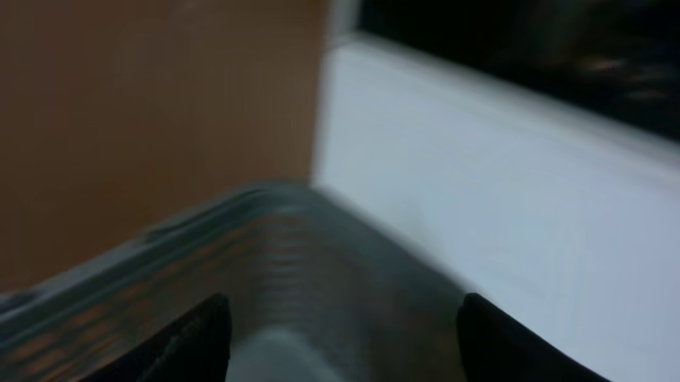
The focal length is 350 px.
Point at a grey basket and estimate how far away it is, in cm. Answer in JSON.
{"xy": [322, 282], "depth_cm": 43.0}
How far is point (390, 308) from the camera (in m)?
0.361
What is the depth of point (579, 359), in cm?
49.0
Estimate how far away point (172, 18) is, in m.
0.397
